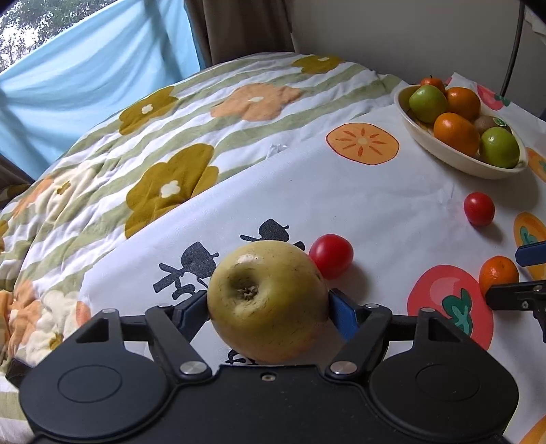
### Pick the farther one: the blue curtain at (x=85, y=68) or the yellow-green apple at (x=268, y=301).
The blue curtain.

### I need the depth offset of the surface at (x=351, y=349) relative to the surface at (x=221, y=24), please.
-88.5 centimetres.

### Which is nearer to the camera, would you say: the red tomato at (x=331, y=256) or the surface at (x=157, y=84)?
The red tomato at (x=331, y=256).

